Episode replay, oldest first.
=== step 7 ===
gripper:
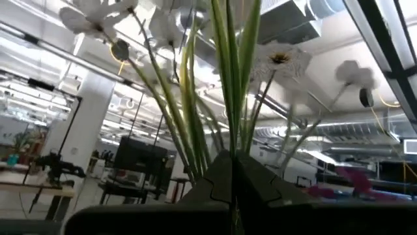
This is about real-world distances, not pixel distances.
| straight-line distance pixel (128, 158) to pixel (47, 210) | 3.1 feet |
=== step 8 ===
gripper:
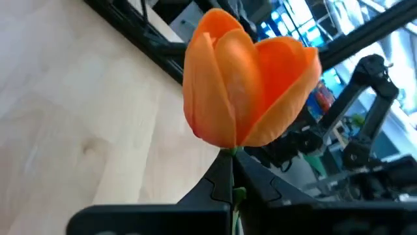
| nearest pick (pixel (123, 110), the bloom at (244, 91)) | The bloom at (244, 91) |
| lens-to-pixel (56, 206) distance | 0.6 feet |
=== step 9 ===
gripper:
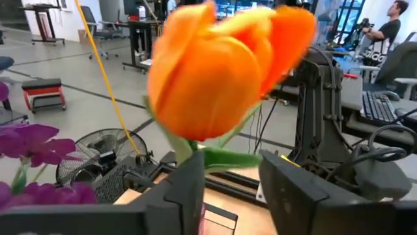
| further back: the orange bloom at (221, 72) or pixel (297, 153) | Pixel (297, 153) |
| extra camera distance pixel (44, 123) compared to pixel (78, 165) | 3.4 feet |
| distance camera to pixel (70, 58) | 14.5 feet |
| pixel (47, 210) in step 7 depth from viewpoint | 7.3 feet |
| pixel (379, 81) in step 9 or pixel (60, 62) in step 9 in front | Pixel (379, 81) in step 9 |
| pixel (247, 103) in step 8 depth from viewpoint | 0.3 feet |
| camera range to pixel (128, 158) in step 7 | 8.4 feet |
